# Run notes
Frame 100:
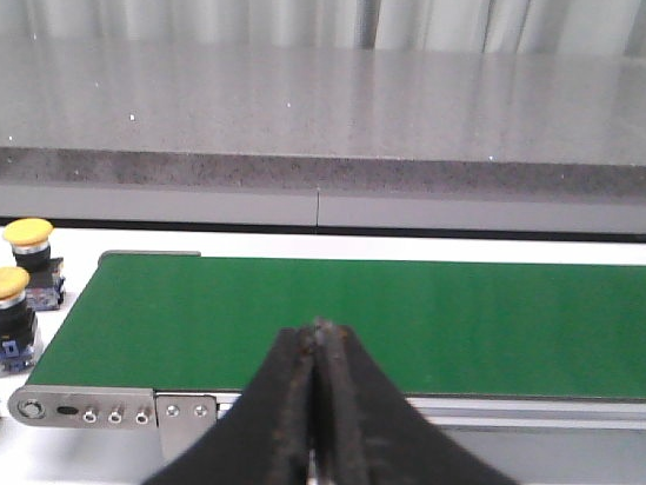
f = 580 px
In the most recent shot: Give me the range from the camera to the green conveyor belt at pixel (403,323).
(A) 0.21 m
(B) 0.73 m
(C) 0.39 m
C
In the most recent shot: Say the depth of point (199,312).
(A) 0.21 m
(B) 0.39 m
B
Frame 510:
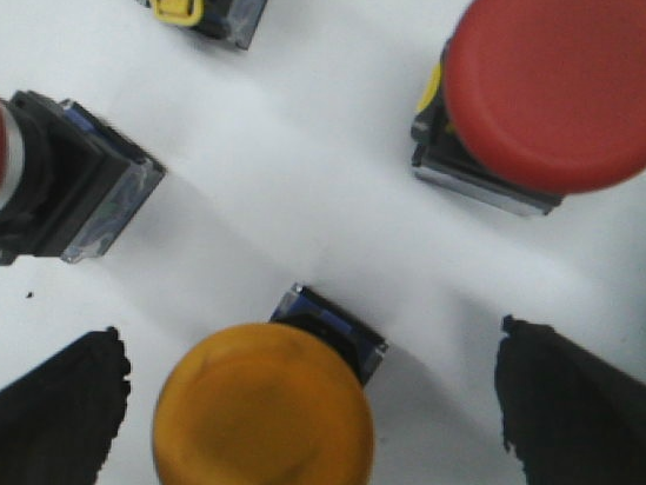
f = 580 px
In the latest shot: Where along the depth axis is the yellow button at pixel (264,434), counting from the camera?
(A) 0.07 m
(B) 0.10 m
B
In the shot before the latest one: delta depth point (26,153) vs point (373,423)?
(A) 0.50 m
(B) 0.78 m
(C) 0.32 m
A
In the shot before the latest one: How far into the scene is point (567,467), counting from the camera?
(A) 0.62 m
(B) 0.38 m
B
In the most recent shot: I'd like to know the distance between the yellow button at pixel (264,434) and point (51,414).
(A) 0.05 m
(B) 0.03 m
B
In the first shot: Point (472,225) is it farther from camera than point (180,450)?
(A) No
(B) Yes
B
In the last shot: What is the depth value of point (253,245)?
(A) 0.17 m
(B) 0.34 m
A
